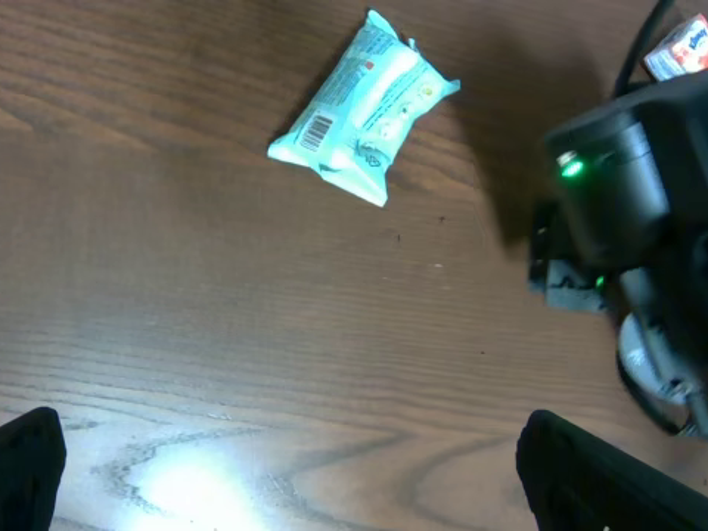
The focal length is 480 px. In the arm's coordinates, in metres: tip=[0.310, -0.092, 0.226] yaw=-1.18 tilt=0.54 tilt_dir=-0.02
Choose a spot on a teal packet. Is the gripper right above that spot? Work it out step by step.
Teal packet: at (384, 87)
Going straight down, the gripper lands at: (205, 326)
Error right in the picture ~ 0.112 m
Error up in the picture ~ 0.161 m
Picture right, in the arm's axes = (cos(yaw), sin(yaw)) = (cos(-1.18), sin(-1.18)) = (0.381, -0.925)
Picture up, in the arm's axes = (-sin(yaw), cos(yaw)) = (0.925, 0.381)
Move = error right * picture right + error up * picture up = 0.112 * (0.381, -0.925) + 0.161 * (0.925, 0.381) = (0.192, -0.042) m
New position = tip + move = (0.310, -0.092) + (0.192, -0.042) = (0.502, -0.134) m
Distance to move = sqrt(0.192**2 + (-0.042)**2) = 0.197 m
Lined up (within 0.02 m)? 0.197 >= 0.02, so no
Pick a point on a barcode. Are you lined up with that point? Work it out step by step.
Barcode: at (322, 123)
Going straight down, the gripper lands at: (205, 326)
Error right in the picture ~ 0.070 m
Error up in the picture ~ 0.134 m
Picture right, in the arm's axes = (cos(yaw), sin(yaw)) = (cos(-1.18), sin(-1.18)) = (0.381, -0.925)
Picture up, in the arm's axes = (-sin(yaw), cos(yaw)) = (0.925, 0.381)
Move = error right * picture right + error up * picture up = 0.070 * (0.381, -0.925) + 0.134 * (0.925, 0.381) = (0.151, -0.014) m
New position = tip + move = (0.310, -0.092) + (0.151, -0.014) = (0.461, -0.106) m
Distance to move = sqrt(0.151**2 + (-0.014)**2) = 0.152 m
Lined up (within 0.02 m)? 0.152 >= 0.02, so no
